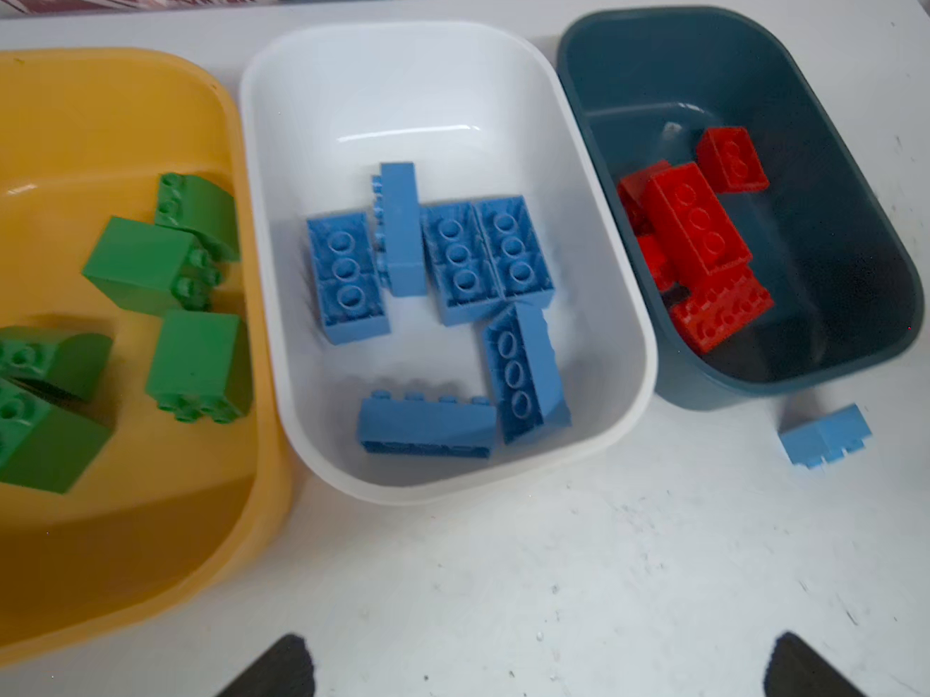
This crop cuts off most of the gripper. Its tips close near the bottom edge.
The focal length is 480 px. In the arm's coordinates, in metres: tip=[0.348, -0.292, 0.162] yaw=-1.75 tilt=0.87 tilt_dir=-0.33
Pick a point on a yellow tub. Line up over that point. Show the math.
Yellow tub: at (18, 145)
Going straight down, the gripper lands at: (477, 619)
Offset right in the image ≈ -0.242 m
Offset up in the image ≈ 0.209 m
Image right, in the arm's axes = (cos(yaw), sin(yaw)) = (cos(-1.75), sin(-1.75)) = (-0.178, -0.984)
Image up, in the arm's axes = (-sin(yaw), cos(yaw)) = (0.984, -0.178)
Move = offset right × image right + offset up × image up = -0.242 × (-0.178, -0.984) + 0.209 × (0.984, -0.178) = (0.249, 0.201) m
Goal = tip + move = (0.348, -0.292) + (0.249, 0.201) = (0.597, -0.091) m
Distance to move = √(0.249² + 0.201²) = 0.320 m
Already lined up (within 0.02 m)? 0.320 ≥ 0.02, so no
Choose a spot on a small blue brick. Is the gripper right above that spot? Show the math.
Small blue brick: at (521, 360)
Going straight down, the gripper lands at: (477, 619)
Offset right in the image ≈ 0.016 m
Offset up in the image ≈ 0.115 m
Image right, in the arm's axes = (cos(yaw), sin(yaw)) = (cos(-1.75), sin(-1.75)) = (-0.178, -0.984)
Image up, in the arm's axes = (-sin(yaw), cos(yaw)) = (0.984, -0.178)
Move = offset right × image right + offset up × image up = 0.016 × (-0.178, -0.984) + 0.115 × (0.984, -0.178) = (0.110, -0.036) m
Goal = tip + move = (0.348, -0.292) + (0.110, -0.036) = (0.458, -0.328) m
Distance to move = √(0.110² + (-0.036)²) = 0.116 m
Lined up (within 0.02 m)? 0.116 ≥ 0.02, so no
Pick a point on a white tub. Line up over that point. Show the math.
White tub: at (442, 96)
Going straight down, the gripper lands at: (477, 619)
Offset right in the image ≈ -0.036 m
Offset up in the image ≈ 0.282 m
Image right, in the arm's axes = (cos(yaw), sin(yaw)) = (cos(-1.75), sin(-1.75)) = (-0.178, -0.984)
Image up, in the arm's axes = (-sin(yaw), cos(yaw)) = (0.984, -0.178)
Move = offset right × image right + offset up × image up = -0.036 × (-0.178, -0.984) + 0.282 × (0.984, -0.178) = (0.284, -0.015) m
Goal = tip + move = (0.348, -0.292) + (0.284, -0.015) = (0.632, -0.307) m
Distance to move = √(0.284² + (-0.015)²) = 0.284 m
Already lined up (within 0.02 m)? 0.284 ≥ 0.02, so no
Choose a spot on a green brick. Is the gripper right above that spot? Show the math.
Green brick: at (18, 439)
Going straight down, the gripper lands at: (477, 619)
Offset right in the image ≈ -0.184 m
Offset up in the image ≈ 0.064 m
Image right, in the arm's axes = (cos(yaw), sin(yaw)) = (cos(-1.75), sin(-1.75)) = (-0.178, -0.984)
Image up, in the arm's axes = (-sin(yaw), cos(yaw)) = (0.984, -0.178)
Move = offset right × image right + offset up × image up = -0.184 × (-0.178, -0.984) + 0.064 × (0.984, -0.178) = (0.096, 0.170) m
Goal = tip + move = (0.348, -0.292) + (0.096, 0.170) = (0.444, -0.122) m
Distance to move = √(0.096² + 0.170²) = 0.195 m
Lined up (within 0.02 m)? 0.195 ≥ 0.02, so no
